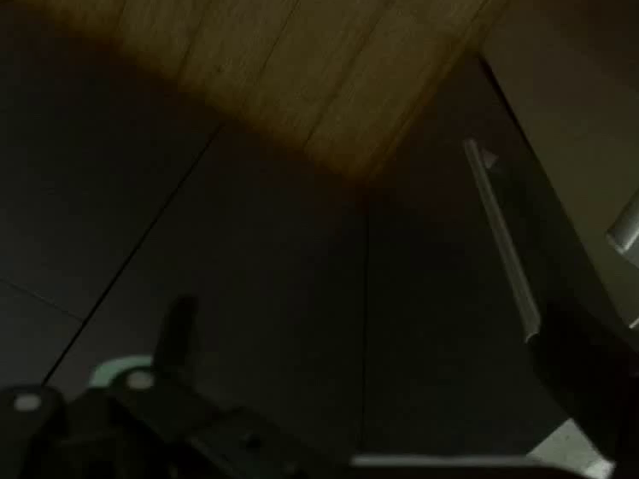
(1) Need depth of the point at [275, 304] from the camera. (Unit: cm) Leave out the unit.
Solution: 71.1
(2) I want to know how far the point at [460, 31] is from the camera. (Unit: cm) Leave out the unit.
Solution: 106.2
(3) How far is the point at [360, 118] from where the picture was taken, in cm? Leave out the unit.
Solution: 113.8
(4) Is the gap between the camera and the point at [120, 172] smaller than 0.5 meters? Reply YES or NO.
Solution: NO
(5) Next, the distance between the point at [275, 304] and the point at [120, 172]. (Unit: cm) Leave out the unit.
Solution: 26.3
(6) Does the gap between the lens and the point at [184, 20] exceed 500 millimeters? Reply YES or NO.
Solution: YES
